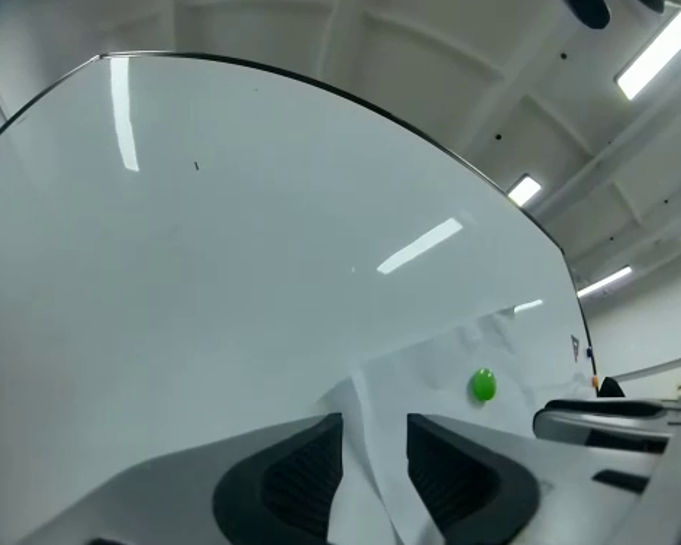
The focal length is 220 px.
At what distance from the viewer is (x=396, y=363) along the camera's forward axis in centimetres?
14.0

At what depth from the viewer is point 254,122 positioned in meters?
0.214

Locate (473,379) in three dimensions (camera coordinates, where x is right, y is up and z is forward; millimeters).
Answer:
(114, -91, 152)

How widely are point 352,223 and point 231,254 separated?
0.099 metres

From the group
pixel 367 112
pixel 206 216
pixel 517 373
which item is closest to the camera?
pixel 206 216

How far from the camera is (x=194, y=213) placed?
0.146 metres

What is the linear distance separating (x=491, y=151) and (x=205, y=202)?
2982mm

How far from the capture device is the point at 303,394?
114 mm

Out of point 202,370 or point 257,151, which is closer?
point 202,370

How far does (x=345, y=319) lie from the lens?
0.145 meters

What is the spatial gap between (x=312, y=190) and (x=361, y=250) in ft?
0.227

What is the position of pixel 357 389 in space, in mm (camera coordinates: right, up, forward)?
(9, -72, 123)

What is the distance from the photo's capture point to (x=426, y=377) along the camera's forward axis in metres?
0.141

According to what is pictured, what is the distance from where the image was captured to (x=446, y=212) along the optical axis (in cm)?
25.8

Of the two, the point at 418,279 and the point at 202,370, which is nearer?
the point at 202,370

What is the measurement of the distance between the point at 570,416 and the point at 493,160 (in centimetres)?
303.7

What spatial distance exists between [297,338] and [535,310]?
13.32 inches

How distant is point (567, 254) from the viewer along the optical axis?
8.843 feet

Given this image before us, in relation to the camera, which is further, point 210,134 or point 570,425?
point 210,134

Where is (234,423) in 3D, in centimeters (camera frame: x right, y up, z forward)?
(-5.9, -7.7, 9.6)

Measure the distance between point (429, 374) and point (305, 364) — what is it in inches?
3.67

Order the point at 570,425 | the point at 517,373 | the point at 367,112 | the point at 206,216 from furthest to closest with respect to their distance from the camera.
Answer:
the point at 367,112, the point at 517,373, the point at 206,216, the point at 570,425

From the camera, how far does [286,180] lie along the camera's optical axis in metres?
0.187
